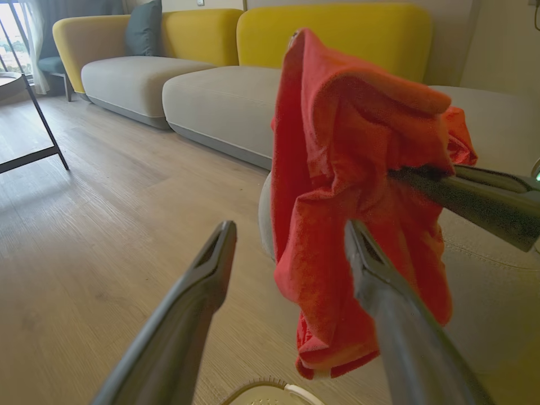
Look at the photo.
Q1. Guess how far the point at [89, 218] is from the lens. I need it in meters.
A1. 1.090

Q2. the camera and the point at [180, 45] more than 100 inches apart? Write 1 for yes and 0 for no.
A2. 0

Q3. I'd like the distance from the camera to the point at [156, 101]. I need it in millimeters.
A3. 1644

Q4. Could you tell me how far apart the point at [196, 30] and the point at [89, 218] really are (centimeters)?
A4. 147.9

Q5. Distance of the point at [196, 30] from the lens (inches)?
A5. 74.1

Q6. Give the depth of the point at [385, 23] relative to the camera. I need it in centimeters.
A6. 105.3

